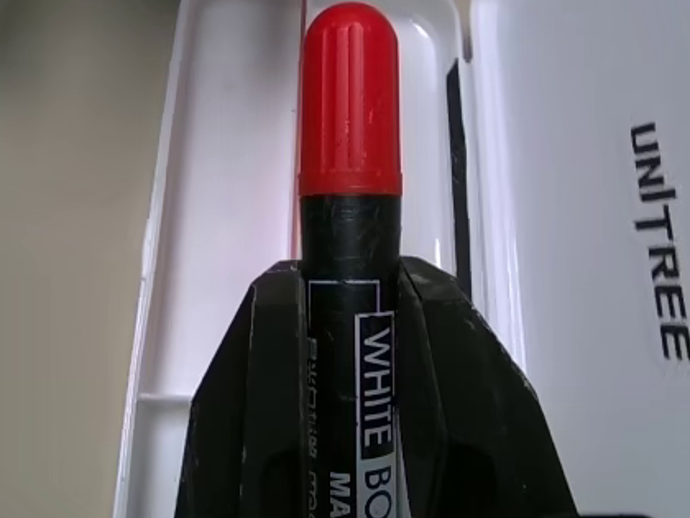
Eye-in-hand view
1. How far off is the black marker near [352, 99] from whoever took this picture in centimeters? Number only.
11.3
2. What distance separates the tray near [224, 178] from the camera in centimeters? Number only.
18.2
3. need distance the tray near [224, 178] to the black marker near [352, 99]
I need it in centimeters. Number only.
7.8
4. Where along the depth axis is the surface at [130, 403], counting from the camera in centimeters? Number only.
15.6
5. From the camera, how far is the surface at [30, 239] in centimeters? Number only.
16.6
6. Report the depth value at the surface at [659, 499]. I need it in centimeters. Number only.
13.2
